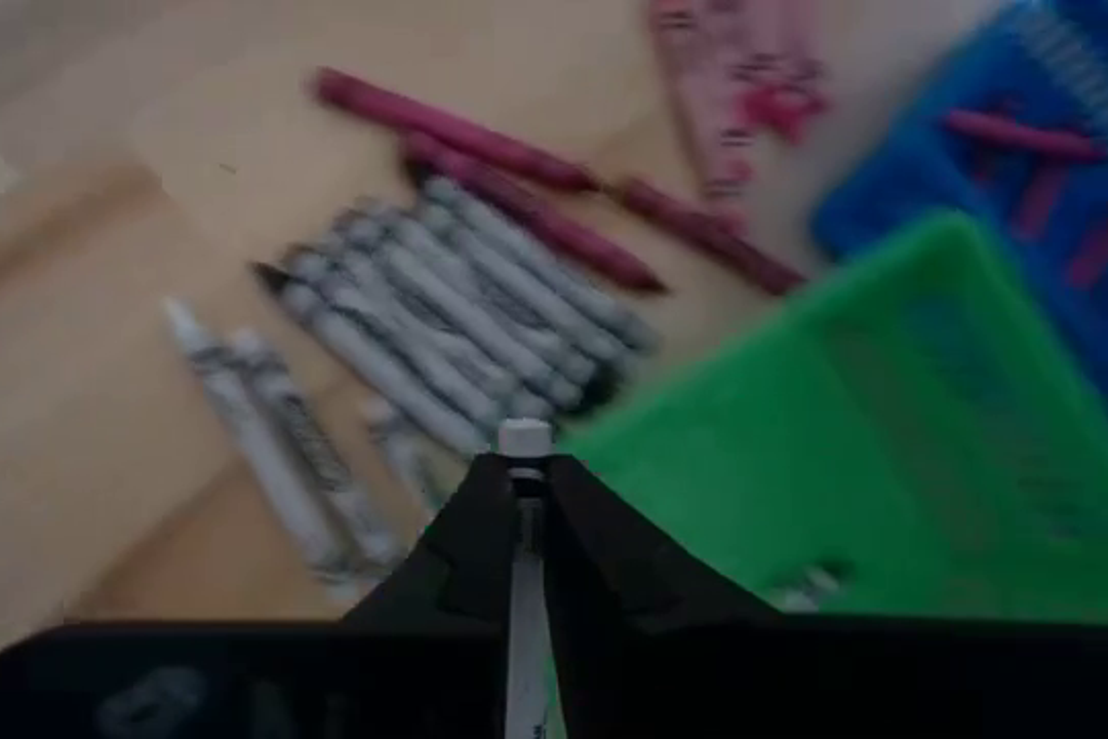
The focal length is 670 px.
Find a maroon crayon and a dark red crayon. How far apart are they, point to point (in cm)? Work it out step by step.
Maroon crayon: pixel (427, 154), depth ≈ 19.3 cm
Dark red crayon: pixel (349, 93), depth ≈ 19.2 cm
Gap across the image ≈ 2.9 cm
Depth gap = 19.3 − 19.2 = 0.1 cm
Straight-line distance = √(gap across the image² + depth gap²) = √(2.9² + 0.1²) = 2.9 cm
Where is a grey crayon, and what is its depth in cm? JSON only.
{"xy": [267, 376], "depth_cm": 17.4}
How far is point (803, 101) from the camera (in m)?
0.228
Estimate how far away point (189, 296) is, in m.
0.177
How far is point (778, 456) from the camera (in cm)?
20.1
